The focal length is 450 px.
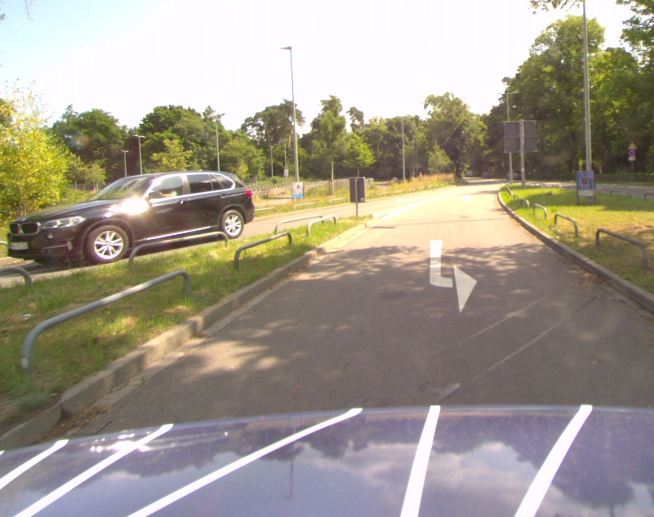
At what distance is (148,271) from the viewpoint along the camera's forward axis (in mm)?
7849

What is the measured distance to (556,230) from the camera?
9.52 metres

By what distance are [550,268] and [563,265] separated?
1.25 feet

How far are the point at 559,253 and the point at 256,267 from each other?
515cm

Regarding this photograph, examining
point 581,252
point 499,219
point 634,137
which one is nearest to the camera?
point 581,252

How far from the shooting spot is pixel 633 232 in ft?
27.5

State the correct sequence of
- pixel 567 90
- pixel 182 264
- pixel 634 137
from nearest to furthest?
pixel 182 264 < pixel 634 137 < pixel 567 90

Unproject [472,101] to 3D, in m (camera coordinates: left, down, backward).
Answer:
(-22.22, -23.66, -62.67)

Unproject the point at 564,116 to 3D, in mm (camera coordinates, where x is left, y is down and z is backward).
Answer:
(-30001, -17461, -49471)

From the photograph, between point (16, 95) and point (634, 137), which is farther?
point (634, 137)

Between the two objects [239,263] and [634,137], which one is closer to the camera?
[239,263]

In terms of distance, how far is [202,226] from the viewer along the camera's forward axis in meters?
11.2

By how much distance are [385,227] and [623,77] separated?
94.6 ft

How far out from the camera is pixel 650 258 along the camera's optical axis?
6.10 metres

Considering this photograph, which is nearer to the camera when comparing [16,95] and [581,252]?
[581,252]

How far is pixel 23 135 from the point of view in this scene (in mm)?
17570

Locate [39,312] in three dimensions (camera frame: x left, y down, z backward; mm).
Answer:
(2951, 510, -5917)

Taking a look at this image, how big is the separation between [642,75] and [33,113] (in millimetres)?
38635

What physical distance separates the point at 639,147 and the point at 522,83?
22.5 m

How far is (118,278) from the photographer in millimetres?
7649

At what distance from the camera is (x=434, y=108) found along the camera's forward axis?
7140 centimetres

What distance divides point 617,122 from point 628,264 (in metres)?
47.9

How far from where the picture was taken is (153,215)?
10.2 metres
